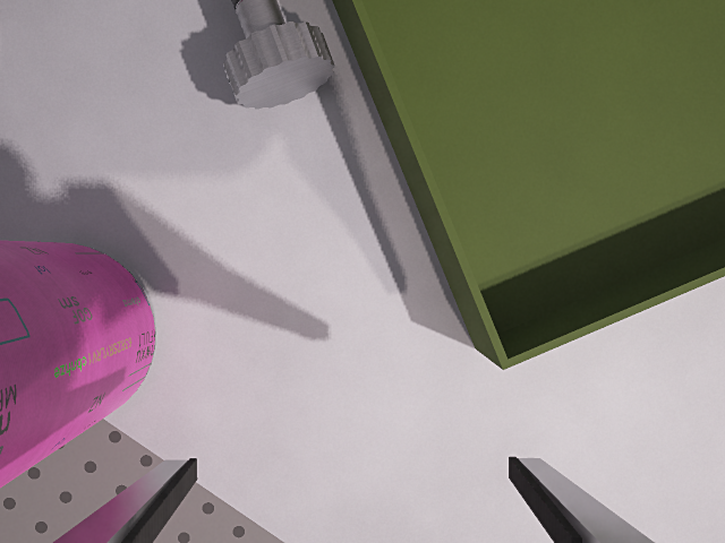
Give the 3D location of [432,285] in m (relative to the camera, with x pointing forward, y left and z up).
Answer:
(0.193, -0.029, -0.006)

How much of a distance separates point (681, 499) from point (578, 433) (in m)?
0.055

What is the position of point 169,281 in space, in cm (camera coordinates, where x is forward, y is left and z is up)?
(19.0, 8.0, -0.4)

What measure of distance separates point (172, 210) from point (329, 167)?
0.066m

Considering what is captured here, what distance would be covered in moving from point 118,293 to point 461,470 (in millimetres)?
155

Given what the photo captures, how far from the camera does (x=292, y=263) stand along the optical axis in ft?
0.627

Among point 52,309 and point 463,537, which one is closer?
point 52,309

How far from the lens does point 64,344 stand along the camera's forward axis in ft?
0.417

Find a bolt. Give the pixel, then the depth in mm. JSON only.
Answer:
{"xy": [275, 57], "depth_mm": 151}

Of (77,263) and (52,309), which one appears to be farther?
(77,263)

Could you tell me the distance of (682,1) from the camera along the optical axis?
0.618 ft

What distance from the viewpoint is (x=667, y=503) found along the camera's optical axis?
7.89 inches

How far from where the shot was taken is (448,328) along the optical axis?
0.194 m

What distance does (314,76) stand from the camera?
0.171m

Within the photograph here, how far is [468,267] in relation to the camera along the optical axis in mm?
158

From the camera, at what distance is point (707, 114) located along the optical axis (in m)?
0.191

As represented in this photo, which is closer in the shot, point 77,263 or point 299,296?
point 77,263

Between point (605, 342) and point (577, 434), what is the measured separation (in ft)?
0.137
